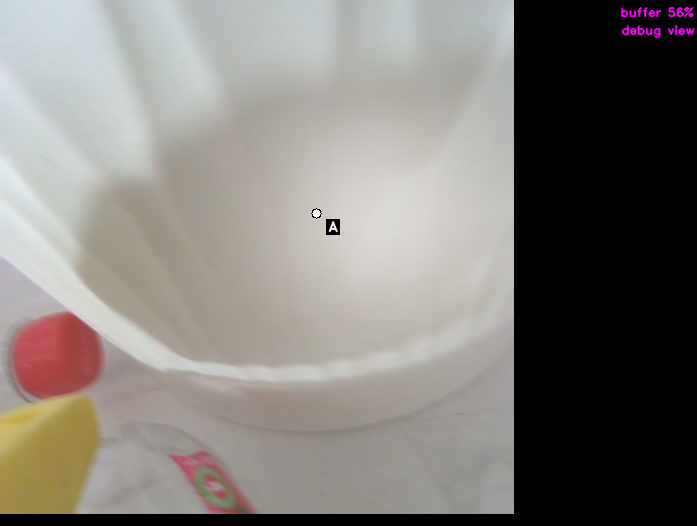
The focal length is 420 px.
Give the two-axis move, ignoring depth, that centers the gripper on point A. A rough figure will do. Shift 0.00 metres right and 0.05 metres up.
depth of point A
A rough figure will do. About 0.06 metres.
